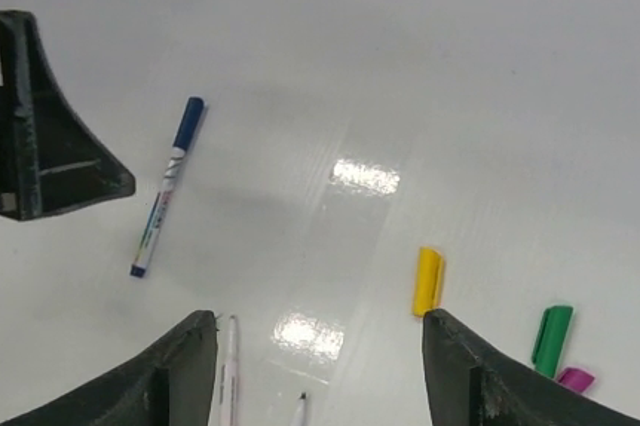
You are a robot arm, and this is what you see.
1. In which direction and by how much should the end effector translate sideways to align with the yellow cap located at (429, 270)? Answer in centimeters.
Right by 6.5 cm
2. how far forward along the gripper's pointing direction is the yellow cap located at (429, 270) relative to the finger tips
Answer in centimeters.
13.3 cm
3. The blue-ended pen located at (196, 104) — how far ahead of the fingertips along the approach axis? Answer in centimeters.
28.4 cm
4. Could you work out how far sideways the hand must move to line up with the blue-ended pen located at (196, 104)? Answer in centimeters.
Left by 9.3 cm
